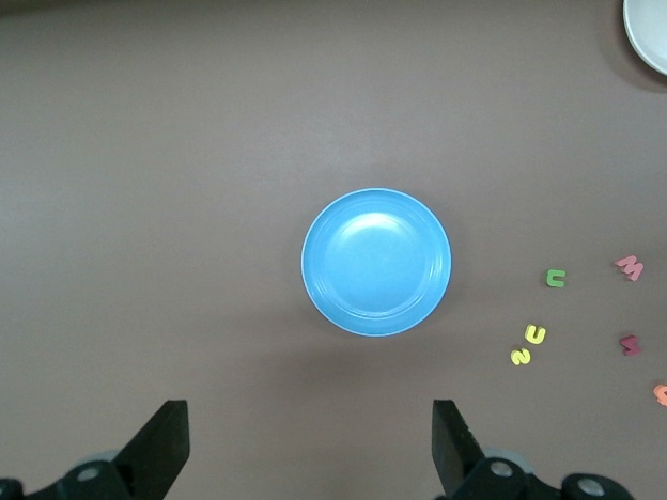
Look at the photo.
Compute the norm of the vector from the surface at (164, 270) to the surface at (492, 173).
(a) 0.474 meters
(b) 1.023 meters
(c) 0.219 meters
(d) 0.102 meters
(a)
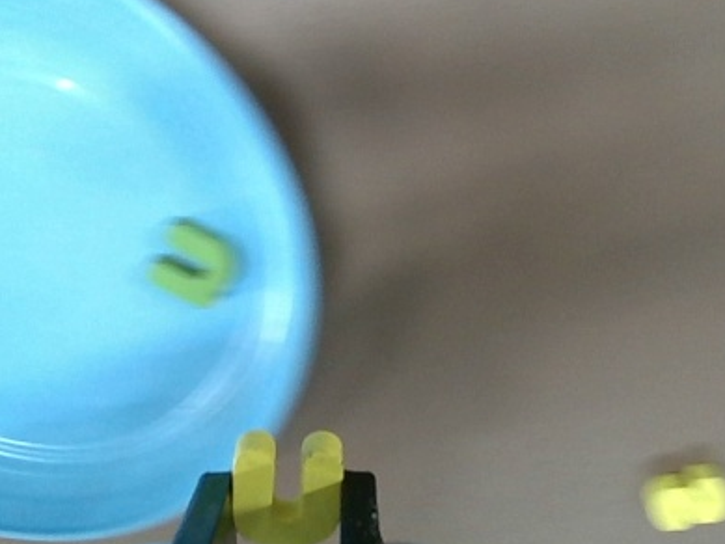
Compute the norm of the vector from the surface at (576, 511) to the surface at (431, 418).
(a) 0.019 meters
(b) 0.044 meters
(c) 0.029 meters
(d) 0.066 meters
(d)
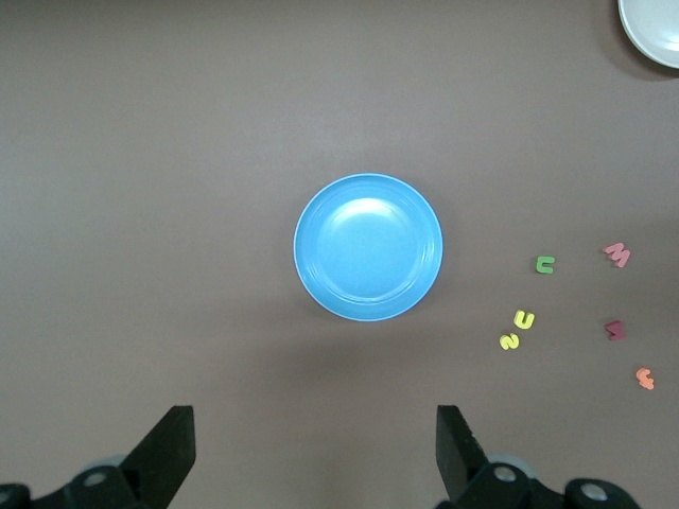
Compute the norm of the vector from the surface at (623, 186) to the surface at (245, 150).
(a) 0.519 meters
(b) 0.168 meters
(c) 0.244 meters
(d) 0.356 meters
(a)
